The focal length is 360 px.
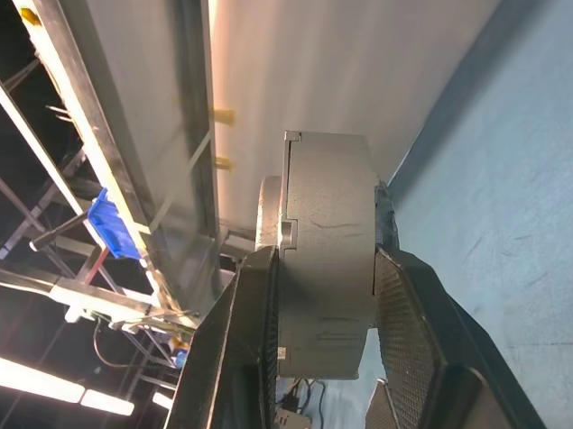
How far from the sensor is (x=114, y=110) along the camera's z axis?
1.277 ft

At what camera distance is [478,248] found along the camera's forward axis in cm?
33.2

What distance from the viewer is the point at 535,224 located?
26.5cm

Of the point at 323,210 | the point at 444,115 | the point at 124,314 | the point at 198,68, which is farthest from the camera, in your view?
the point at 124,314

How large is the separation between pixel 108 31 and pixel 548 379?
0.453m

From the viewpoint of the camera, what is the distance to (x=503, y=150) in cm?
34.1

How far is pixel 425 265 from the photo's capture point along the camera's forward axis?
80 millimetres

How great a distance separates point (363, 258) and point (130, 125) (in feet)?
1.378

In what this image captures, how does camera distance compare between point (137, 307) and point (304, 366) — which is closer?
point (304, 366)

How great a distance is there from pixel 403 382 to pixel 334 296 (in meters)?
0.028

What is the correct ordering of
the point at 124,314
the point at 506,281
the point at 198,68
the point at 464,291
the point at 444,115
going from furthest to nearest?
the point at 124,314 > the point at 198,68 > the point at 444,115 > the point at 464,291 > the point at 506,281

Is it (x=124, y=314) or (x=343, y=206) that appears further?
(x=124, y=314)

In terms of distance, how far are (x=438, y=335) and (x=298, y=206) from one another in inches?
1.86

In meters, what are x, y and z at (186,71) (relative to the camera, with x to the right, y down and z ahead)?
(-0.164, -0.235, 0.579)

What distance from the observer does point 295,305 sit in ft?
0.314

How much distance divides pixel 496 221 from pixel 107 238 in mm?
666

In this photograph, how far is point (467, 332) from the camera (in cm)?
6.4

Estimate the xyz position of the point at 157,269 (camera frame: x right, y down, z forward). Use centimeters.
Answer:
(-27.9, 11.9, 76.3)

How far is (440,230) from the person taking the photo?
0.429 m

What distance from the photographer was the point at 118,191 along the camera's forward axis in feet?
1.610

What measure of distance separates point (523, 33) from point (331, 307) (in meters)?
0.418

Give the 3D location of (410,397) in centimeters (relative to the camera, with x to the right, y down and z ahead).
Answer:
(2.4, 3.6, 6.9)

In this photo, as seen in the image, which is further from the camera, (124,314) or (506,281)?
(124,314)
